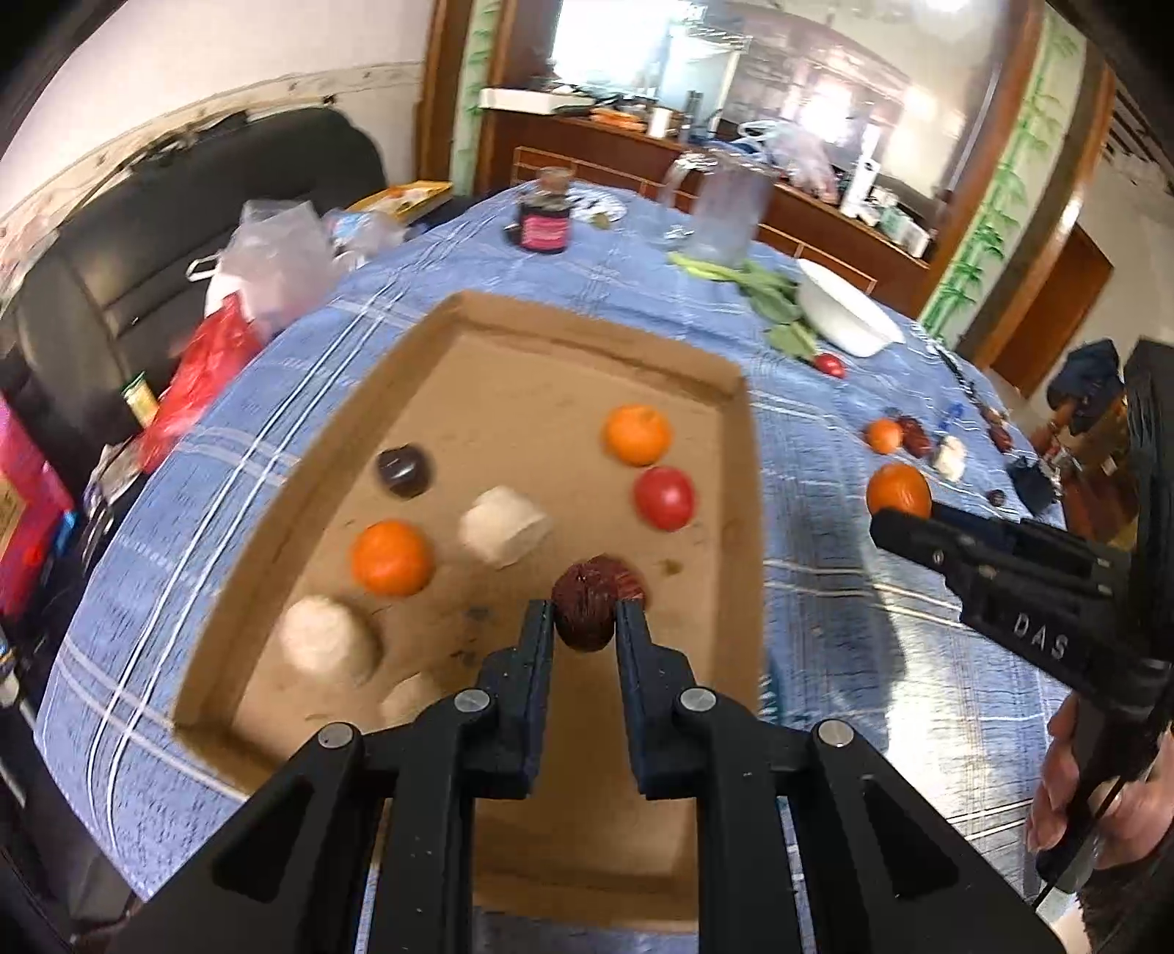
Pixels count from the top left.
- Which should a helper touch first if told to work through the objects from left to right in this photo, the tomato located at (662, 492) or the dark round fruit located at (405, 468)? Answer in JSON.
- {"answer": "the dark round fruit"}
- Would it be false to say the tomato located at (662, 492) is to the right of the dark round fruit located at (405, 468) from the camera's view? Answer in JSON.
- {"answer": "no"}
